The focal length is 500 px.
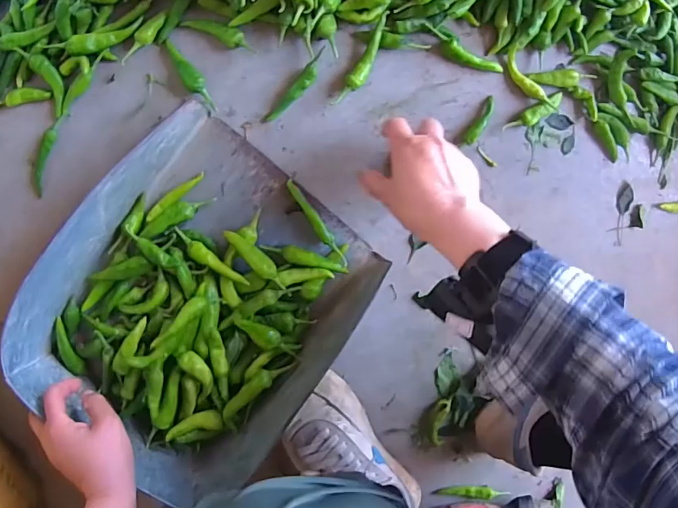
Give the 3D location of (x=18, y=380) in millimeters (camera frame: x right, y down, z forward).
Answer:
(-306, 103, 385)

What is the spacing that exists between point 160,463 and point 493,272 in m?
0.38

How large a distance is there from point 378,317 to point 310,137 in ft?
0.69

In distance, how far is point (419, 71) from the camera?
50.1cm

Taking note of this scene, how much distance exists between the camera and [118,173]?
41.3 cm

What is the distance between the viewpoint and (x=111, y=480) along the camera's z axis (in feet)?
1.12

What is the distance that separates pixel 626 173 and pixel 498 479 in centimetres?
43.9

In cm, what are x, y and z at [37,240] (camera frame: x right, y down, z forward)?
(-33.4, -3.0, 47.7)

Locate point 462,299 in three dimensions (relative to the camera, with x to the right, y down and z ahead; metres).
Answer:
(0.095, 0.034, 0.373)

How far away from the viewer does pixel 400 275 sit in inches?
20.92

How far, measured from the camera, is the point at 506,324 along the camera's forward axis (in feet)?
1.04

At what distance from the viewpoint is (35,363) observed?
0.43m

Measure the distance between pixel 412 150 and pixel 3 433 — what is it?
0.57m

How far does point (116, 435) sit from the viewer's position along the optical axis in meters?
0.37

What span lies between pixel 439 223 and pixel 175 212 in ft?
0.84

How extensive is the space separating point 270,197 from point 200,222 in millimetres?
74

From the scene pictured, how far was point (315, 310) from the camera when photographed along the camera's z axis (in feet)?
1.75

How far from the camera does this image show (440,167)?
1.272 feet
